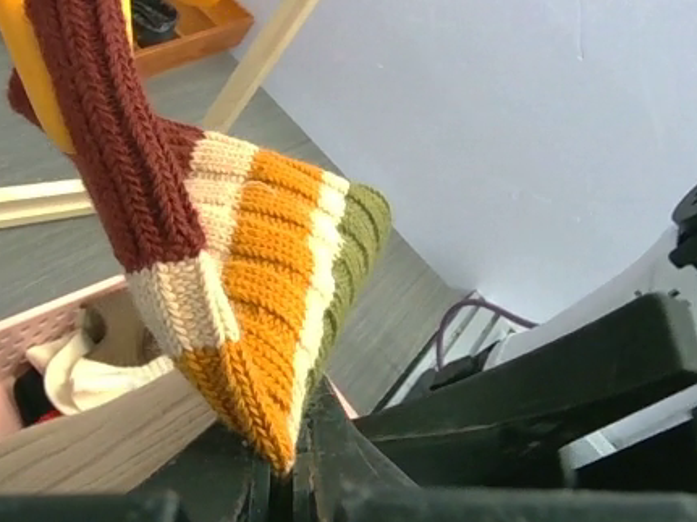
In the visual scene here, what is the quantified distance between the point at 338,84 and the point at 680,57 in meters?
0.405

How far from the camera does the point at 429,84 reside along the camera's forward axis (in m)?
0.903

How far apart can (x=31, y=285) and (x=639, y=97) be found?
0.669 metres

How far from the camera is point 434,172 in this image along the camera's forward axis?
940mm

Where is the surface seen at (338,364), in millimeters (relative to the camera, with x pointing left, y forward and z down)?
(12, 727, 108)

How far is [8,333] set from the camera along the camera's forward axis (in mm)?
434

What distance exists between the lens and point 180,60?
34.13 inches

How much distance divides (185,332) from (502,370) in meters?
0.112

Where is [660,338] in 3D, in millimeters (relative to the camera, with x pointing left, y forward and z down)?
(-70, 164, 18)

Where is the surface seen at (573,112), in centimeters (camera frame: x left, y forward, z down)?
(-26.0, 84.5, -17.3)

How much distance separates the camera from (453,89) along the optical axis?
893 millimetres

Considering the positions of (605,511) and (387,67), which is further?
(387,67)

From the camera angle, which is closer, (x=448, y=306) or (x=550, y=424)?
(x=550, y=424)

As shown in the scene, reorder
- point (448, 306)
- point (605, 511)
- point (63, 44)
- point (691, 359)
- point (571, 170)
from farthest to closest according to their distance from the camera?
point (448, 306)
point (571, 170)
point (691, 359)
point (63, 44)
point (605, 511)

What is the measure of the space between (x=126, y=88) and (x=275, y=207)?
1.23 inches

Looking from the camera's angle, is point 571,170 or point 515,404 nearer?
point 515,404

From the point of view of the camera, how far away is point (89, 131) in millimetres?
92

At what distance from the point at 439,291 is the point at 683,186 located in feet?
1.016

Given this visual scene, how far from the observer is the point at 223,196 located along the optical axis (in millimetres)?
109

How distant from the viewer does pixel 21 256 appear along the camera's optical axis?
0.563 m

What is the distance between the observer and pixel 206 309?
0.094 metres

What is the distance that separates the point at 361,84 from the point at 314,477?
2.938 feet

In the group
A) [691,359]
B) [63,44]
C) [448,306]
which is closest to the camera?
[63,44]
